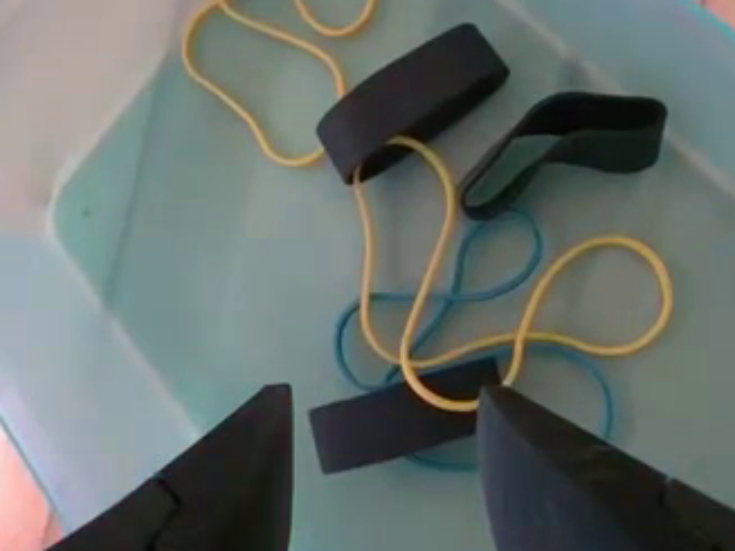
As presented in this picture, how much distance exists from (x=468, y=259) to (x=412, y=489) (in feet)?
0.228

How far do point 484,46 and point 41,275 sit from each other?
0.173 m

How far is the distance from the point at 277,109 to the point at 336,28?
3.2cm

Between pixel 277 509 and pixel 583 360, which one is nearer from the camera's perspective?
pixel 277 509

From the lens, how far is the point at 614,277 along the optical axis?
201 mm

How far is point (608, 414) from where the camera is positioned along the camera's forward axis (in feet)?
0.649

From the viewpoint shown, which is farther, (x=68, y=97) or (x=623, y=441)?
(x=68, y=97)

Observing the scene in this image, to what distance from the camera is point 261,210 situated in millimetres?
241

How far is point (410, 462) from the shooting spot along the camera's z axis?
0.216m

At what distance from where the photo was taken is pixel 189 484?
0.072 m

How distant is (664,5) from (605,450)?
161 millimetres

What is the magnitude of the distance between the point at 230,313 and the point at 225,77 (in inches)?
3.22

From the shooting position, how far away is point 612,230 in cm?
20.2

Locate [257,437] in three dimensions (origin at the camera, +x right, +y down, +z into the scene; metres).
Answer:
(-0.013, 0.019, 0.085)

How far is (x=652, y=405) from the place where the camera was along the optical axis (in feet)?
0.639

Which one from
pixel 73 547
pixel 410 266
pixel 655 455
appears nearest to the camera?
pixel 73 547

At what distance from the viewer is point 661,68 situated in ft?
0.664

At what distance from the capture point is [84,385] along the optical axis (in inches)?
9.15

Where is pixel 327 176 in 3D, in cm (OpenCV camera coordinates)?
(-1.3, -3.2, 23.4)

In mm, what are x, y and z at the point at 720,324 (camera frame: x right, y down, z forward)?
(90, 13, 191)

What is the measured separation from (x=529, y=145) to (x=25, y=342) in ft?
0.530

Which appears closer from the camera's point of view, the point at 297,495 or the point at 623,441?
the point at 623,441

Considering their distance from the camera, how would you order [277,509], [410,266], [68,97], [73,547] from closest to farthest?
[73,547] < [277,509] < [410,266] < [68,97]
